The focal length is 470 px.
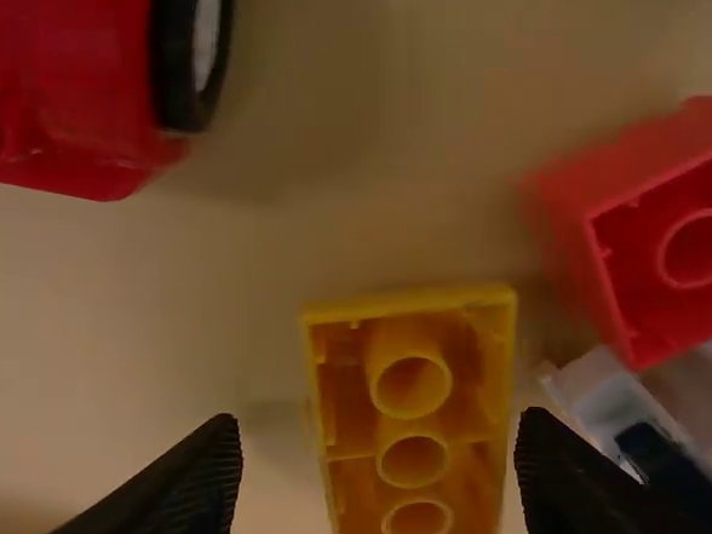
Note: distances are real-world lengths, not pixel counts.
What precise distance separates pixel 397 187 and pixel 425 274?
0.018 metres

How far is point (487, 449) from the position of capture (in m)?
0.084

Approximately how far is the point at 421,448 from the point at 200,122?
0.065 metres

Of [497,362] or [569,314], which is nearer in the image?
[497,362]

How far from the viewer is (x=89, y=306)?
3.54 inches

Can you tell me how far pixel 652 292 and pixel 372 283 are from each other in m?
0.048

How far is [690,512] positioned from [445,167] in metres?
0.068

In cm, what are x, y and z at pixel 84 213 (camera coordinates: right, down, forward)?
(-4.7, -0.9, 8.3)

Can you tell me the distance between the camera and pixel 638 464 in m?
0.081

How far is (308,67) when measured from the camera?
0.076 meters

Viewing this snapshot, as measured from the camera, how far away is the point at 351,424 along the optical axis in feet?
0.274

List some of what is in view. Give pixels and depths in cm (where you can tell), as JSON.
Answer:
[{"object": "red brick", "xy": [678, 231]}, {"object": "upturned yellow-orange brick", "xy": [413, 465], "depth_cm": 8.4}]

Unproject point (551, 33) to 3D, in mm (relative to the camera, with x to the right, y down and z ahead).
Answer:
(33, -39, 77)

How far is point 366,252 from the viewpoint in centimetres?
9.0

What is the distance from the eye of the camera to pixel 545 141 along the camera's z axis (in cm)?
8.4

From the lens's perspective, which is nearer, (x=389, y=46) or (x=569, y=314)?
(x=389, y=46)

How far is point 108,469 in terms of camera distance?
105 mm
